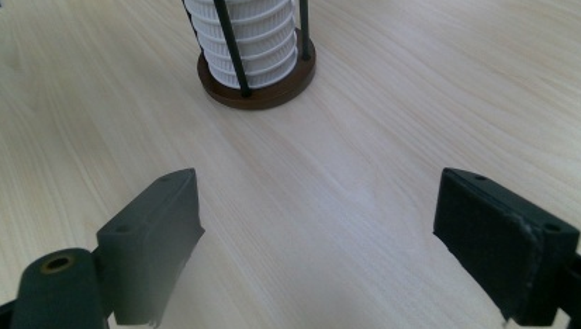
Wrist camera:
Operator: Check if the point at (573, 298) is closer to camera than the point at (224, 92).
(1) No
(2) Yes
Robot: (2) Yes
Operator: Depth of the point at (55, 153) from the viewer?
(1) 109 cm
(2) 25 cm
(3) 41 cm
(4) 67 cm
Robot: (2) 25 cm
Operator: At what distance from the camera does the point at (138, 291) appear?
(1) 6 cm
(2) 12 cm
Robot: (1) 6 cm
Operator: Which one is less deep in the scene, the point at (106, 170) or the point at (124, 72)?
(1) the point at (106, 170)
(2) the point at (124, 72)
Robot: (1) the point at (106, 170)
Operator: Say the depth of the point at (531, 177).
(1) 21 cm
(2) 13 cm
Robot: (1) 21 cm
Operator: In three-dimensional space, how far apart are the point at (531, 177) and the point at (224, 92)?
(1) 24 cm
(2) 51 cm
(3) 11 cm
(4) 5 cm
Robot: (1) 24 cm
